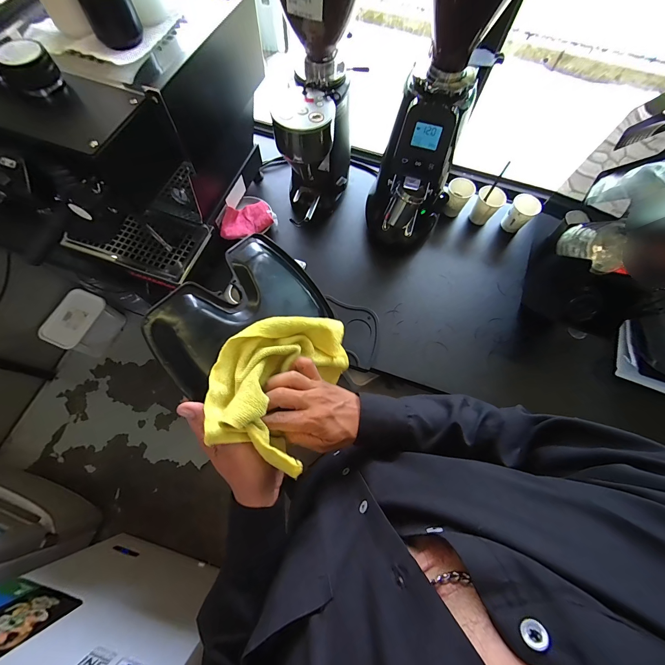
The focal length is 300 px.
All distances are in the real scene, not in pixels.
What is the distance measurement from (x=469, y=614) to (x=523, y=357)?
2.217ft

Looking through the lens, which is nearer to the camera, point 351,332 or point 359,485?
point 359,485

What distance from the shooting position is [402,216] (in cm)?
62.7

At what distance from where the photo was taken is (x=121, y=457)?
4.760 feet

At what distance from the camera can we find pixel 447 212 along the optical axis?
0.828 meters

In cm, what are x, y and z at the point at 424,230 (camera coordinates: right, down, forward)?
(24.5, -27.1, 79.3)

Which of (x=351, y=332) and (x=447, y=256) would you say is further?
(x=447, y=256)

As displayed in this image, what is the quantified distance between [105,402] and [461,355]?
171.2cm

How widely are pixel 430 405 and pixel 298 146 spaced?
547 mm

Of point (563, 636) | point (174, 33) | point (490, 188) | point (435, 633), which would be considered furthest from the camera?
point (490, 188)

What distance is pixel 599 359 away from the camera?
71.0 centimetres

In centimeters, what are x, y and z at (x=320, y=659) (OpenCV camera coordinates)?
(-0.8, 20.7, 19.0)

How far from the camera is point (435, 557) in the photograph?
8.28 inches

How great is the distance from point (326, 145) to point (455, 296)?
1.500 ft

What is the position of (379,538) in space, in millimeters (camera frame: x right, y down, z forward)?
(39, 169, 246)

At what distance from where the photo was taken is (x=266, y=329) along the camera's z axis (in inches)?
14.37

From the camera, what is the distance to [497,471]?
0.898 feet

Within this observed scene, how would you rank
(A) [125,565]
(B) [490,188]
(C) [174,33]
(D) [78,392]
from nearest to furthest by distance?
(C) [174,33]
(B) [490,188]
(A) [125,565]
(D) [78,392]

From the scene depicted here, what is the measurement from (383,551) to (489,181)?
2.931 ft

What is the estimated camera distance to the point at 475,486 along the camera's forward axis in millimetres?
260

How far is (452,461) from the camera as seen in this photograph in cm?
31.6

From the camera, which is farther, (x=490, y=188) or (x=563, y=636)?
(x=490, y=188)

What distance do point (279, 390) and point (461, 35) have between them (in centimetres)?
58.7
